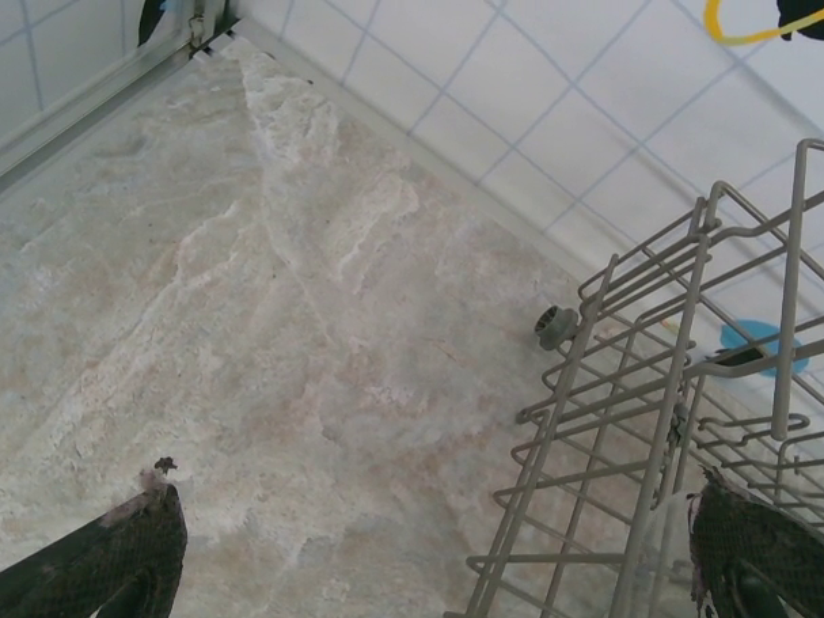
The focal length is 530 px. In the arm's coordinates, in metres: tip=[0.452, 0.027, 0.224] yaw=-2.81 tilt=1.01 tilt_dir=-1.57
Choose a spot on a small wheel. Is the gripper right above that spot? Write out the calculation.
Small wheel: pixel (554, 326)
Going straight down, the gripper lands at: (244, 561)
Error right in the picture ≈ 0.187 m
Error up in the picture ≈ 0.156 m
Picture right, in the arm's axes = (cos(yaw), sin(yaw)) = (cos(-2.81), sin(-2.81)) = (-0.946, -0.326)
Picture up, in the arm's axes = (-sin(yaw), cos(yaw)) = (0.326, -0.946)
Move = error right * picture right + error up * picture up = 0.187 * (-0.946, -0.326) + 0.156 * (0.326, -0.946) = (-0.126, -0.209) m
New position = tip + move = (0.452, 0.027) + (-0.126, -0.209) = (0.326, -0.182) m
Distance to move = sqrt((-0.126)^2 + (-0.209)^2) = 0.244 m
Lined up (within 0.02 m)? 0.244 >= 0.02, so no
